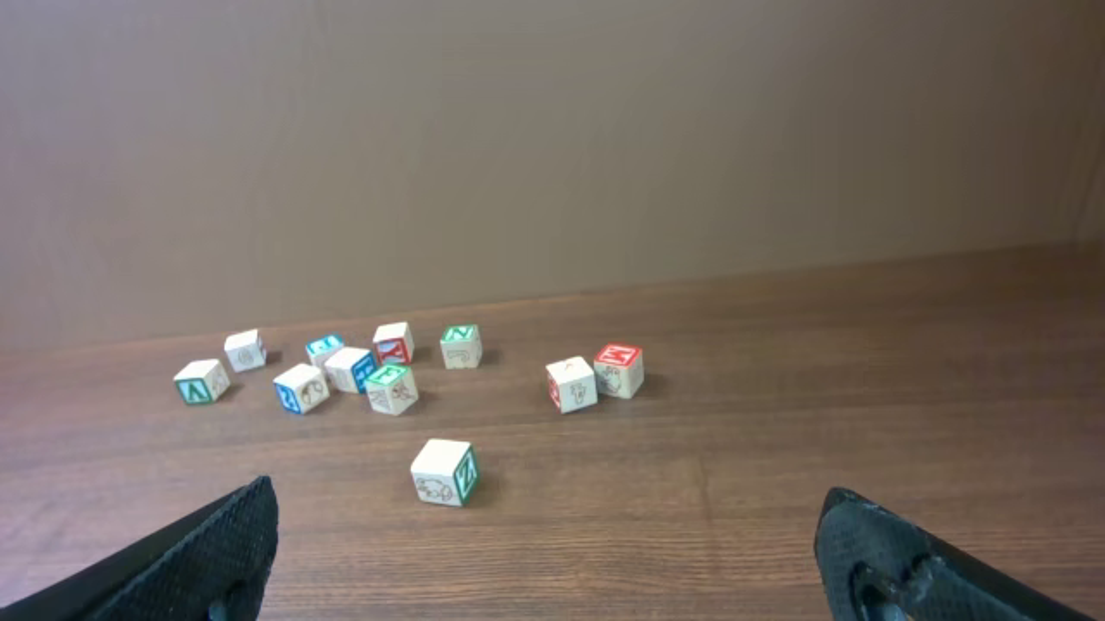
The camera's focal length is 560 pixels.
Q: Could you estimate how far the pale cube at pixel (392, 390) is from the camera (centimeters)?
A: approx. 45.3cm
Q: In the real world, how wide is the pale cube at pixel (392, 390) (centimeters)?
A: approx. 4.0cm
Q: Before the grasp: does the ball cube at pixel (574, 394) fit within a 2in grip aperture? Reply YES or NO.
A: YES
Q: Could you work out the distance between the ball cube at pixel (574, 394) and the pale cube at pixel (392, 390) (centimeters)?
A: approx. 14.8cm
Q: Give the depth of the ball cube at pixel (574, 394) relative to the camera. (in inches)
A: approx. 16.8in
